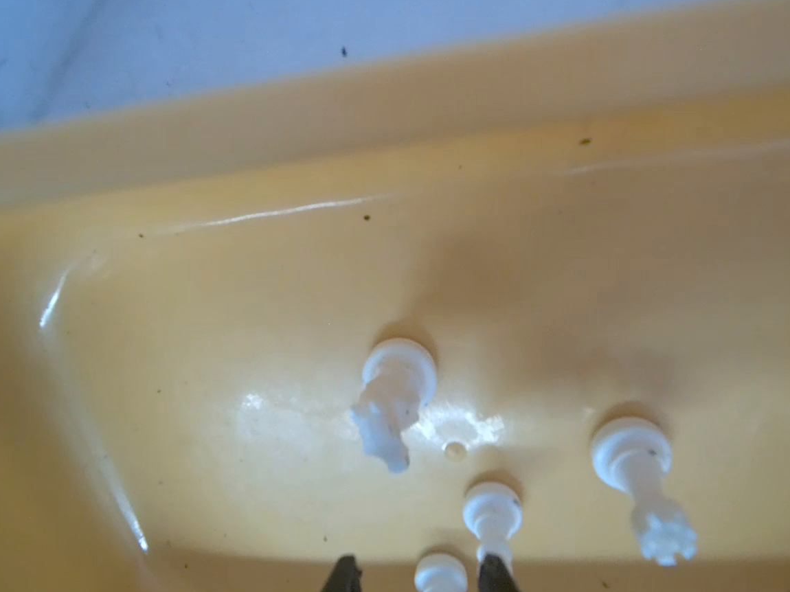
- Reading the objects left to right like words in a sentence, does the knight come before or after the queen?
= before
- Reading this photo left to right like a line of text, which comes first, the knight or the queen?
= the knight
